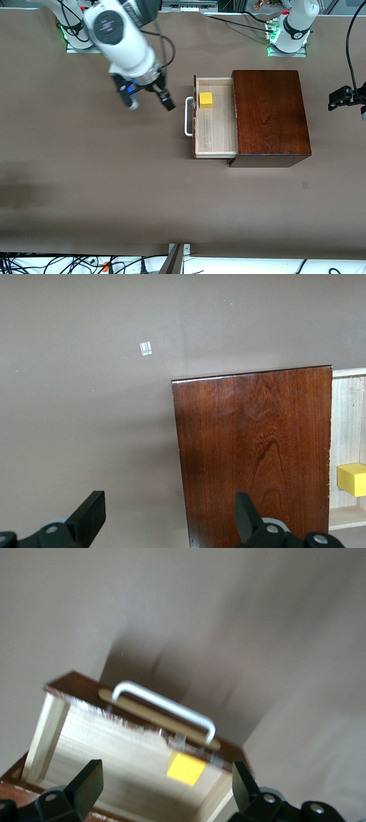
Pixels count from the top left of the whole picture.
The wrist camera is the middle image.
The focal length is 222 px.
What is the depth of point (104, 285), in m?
0.504
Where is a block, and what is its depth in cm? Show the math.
Pixel: (352, 480)
Opposite edges: (350, 463), (350, 495)
Apparent size = 495 - 463 = 32 px
Real size ~ 6.5 cm
Depth = focal length * real size / apparent size = 222 * 6.5 / 32 = 45.1 cm
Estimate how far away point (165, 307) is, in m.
0.518
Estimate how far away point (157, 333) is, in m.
0.528
